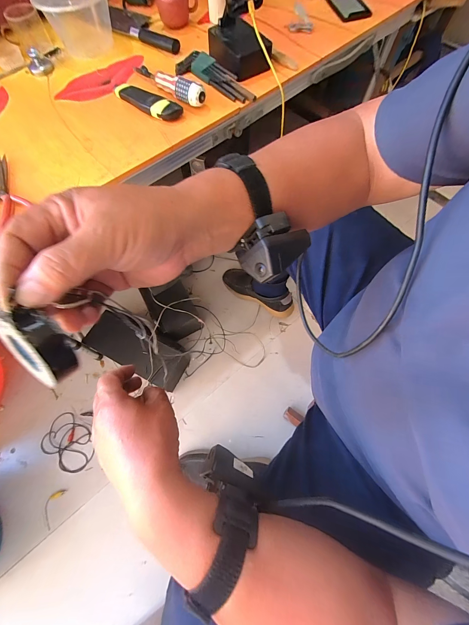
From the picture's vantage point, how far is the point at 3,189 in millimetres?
360

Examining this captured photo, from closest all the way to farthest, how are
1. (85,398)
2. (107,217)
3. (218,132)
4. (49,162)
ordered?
1. (107,217)
2. (49,162)
3. (218,132)
4. (85,398)

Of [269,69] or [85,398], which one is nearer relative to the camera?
[269,69]

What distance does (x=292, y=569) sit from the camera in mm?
193

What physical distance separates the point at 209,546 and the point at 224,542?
0.01 m

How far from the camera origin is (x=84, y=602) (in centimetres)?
60.1

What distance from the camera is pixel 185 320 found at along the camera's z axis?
0.76 metres

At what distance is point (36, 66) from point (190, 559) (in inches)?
32.07

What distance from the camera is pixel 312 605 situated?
0.593ft

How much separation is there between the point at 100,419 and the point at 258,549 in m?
0.17

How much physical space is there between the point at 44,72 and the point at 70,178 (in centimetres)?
31.3

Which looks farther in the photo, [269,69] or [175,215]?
[269,69]

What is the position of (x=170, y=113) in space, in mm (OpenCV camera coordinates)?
(-112, -342, 433)

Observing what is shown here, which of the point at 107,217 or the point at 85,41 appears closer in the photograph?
the point at 107,217

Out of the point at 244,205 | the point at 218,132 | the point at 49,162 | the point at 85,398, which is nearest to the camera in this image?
the point at 244,205

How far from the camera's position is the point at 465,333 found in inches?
6.59

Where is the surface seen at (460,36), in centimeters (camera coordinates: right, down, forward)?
(85.8, -105.7, 101.0)

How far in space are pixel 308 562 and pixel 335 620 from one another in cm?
3.0

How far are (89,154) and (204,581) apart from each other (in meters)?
0.55

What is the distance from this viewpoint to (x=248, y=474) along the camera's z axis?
0.27 m

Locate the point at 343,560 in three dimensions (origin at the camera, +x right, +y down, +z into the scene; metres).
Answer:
(0.085, 0.195, 0.206)

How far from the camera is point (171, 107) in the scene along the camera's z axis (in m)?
0.43

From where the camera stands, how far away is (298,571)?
0.631 ft
